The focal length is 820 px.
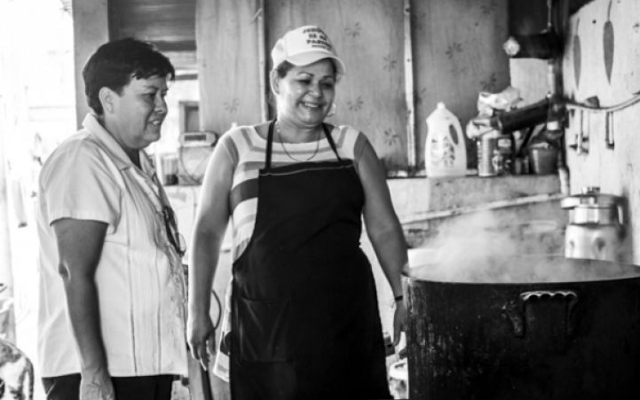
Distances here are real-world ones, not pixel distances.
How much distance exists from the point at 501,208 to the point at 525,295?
3.62m

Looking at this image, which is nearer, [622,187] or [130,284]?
[130,284]

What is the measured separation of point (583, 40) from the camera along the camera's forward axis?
5078mm

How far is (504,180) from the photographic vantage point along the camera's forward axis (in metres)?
5.61

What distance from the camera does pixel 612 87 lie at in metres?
4.51

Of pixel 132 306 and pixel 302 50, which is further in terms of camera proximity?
pixel 302 50

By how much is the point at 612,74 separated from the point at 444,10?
1.98m

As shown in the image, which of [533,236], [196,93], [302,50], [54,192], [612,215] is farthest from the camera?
[196,93]

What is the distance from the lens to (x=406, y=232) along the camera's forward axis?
5.79m

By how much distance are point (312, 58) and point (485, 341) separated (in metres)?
1.55

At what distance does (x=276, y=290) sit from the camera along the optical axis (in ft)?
10.6

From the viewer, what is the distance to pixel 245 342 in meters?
3.29

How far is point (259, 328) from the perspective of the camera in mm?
3259

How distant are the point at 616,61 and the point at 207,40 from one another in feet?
10.5

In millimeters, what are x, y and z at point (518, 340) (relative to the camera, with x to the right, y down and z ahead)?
(508, 359, 2070)

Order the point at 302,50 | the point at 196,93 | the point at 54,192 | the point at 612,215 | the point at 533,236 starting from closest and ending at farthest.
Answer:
the point at 54,192 < the point at 302,50 < the point at 612,215 < the point at 533,236 < the point at 196,93

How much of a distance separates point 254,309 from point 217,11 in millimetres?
3724

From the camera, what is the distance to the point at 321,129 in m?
3.45

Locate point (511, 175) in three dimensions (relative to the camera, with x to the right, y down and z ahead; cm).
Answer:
(133, -17, 566)

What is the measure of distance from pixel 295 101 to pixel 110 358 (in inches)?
50.7

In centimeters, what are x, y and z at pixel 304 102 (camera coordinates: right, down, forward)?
(-6, -39, 333)

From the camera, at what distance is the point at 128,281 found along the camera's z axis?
8.65 ft
